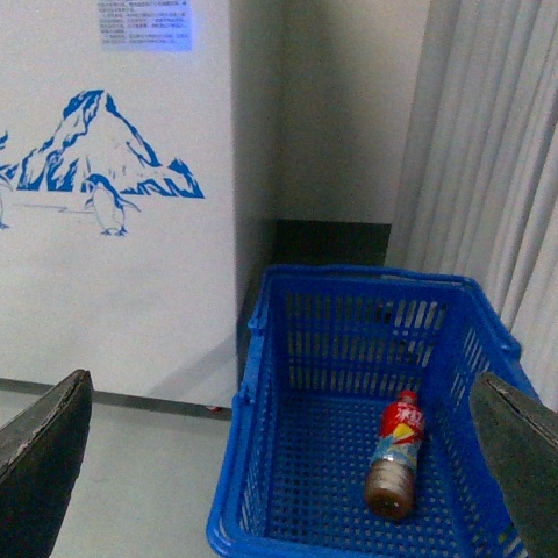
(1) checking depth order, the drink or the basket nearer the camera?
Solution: the drink
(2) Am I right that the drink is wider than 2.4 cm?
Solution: yes
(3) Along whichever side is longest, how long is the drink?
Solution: 19.4 cm
